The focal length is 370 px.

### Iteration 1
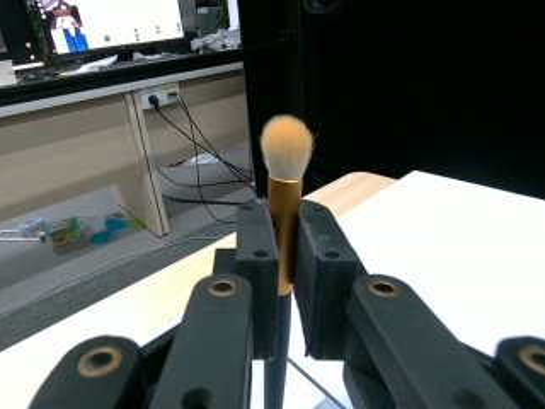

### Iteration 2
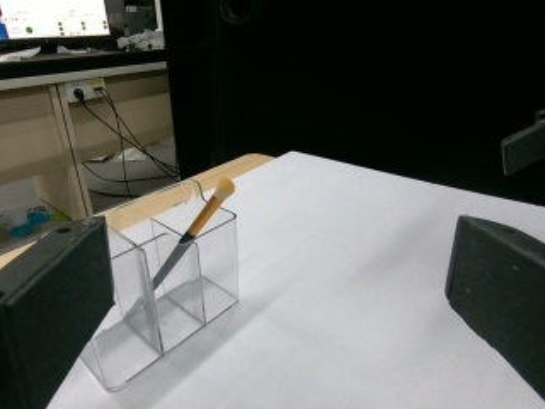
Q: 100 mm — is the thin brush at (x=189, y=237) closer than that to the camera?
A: no
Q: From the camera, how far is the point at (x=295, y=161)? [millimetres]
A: 645
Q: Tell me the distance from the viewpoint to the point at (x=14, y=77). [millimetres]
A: 919
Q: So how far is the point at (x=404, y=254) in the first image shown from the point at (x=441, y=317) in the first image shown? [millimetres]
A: 84
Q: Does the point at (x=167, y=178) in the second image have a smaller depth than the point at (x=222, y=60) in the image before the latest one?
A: no
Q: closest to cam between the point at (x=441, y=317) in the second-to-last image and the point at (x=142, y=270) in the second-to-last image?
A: point at (x=441, y=317) in the second-to-last image
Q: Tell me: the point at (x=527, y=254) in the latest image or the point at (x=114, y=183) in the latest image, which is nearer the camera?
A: point at (x=527, y=254) in the latest image
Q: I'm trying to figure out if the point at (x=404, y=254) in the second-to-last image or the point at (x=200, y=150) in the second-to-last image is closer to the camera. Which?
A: point at (x=404, y=254) in the second-to-last image
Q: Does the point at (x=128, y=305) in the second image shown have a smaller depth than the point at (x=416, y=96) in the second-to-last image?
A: yes
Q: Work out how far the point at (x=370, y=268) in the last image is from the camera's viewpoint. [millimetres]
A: 377
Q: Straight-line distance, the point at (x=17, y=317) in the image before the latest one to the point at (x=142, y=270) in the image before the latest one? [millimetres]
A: 486
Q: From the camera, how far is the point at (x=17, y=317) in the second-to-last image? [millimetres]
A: 1340
